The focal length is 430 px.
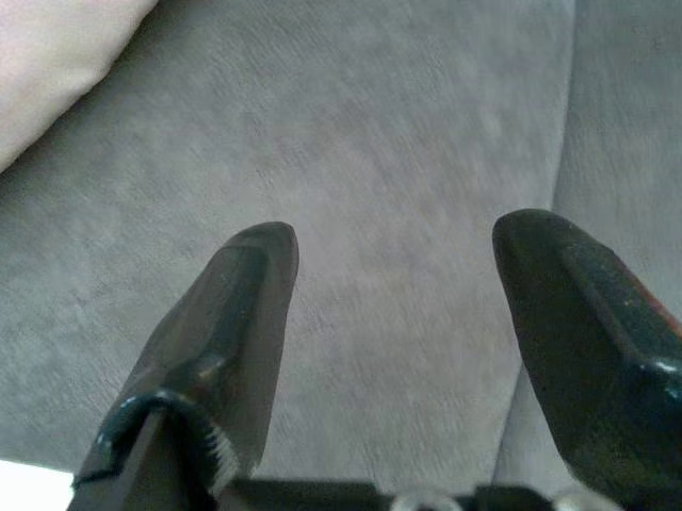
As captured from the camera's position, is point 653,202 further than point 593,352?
Yes

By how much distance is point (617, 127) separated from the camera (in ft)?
0.91

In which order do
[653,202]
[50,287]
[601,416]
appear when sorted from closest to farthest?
[601,416], [50,287], [653,202]

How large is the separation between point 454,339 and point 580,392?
0.600ft

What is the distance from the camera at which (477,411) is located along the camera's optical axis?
248 millimetres

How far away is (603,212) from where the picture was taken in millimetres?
264

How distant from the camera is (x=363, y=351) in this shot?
0.24 m

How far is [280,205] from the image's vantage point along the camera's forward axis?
0.24 meters

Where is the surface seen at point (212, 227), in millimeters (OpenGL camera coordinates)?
(-70, 9, -237)

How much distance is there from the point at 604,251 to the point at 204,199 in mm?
207

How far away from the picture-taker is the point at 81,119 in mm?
247

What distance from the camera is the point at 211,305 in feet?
0.21

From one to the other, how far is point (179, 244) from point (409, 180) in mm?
134

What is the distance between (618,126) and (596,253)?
25.9 centimetres

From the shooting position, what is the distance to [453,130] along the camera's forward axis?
26.1 centimetres

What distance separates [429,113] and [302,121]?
0.254 ft

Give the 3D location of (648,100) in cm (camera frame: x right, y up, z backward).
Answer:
(20.1, 9.3, -28.0)

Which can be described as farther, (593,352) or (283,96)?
(283,96)

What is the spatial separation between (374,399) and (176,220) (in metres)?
0.15

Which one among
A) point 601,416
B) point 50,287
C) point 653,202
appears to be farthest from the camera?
point 653,202

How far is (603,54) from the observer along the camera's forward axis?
0.29 metres

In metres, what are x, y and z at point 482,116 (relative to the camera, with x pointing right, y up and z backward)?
(0.088, 0.079, -0.266)

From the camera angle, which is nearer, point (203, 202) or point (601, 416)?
point (601, 416)
